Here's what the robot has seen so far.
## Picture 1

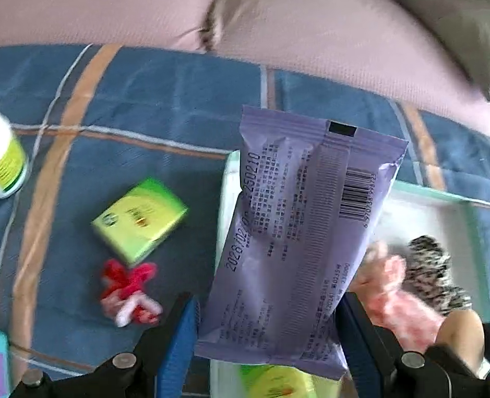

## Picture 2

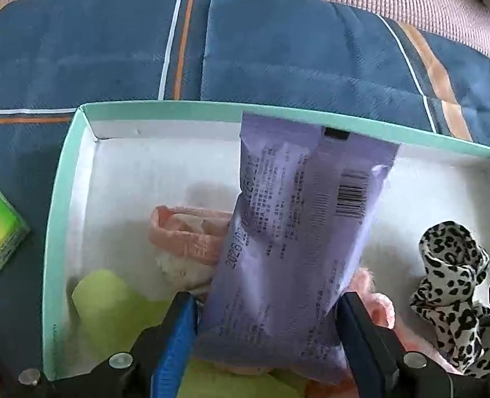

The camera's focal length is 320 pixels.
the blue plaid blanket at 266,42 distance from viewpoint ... 21.4 cm
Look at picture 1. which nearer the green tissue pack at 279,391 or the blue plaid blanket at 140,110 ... The green tissue pack
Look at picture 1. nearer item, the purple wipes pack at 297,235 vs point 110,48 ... The purple wipes pack at 297,235
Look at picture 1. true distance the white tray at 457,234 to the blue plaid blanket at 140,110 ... 38.5 cm
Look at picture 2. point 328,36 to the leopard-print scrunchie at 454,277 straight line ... 20.4 cm
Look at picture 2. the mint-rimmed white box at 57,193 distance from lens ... 12.3 cm
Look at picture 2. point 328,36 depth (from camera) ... 23.2 cm
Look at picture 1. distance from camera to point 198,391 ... 20.5 cm
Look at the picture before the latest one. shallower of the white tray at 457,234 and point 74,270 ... Point 74,270
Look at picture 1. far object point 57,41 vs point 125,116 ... Point 57,41
